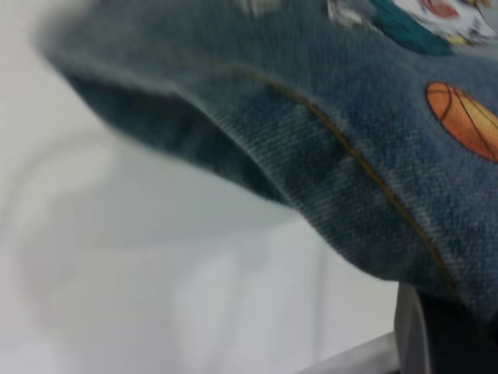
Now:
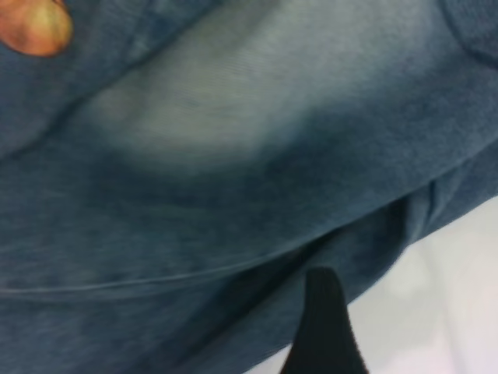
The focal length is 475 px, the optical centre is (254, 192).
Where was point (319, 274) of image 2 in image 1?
on the gripper
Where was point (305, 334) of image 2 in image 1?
on the gripper
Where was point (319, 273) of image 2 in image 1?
on the gripper
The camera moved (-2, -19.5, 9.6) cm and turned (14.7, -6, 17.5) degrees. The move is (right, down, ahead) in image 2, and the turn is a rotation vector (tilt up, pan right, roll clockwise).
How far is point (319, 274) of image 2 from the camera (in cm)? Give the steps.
In image 1: it moves with the camera, so can't triangulate
Depth ≈ 12.2 cm
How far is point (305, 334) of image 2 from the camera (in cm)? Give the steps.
In image 1: it moves with the camera, so can't triangulate
Depth ≈ 9.4 cm
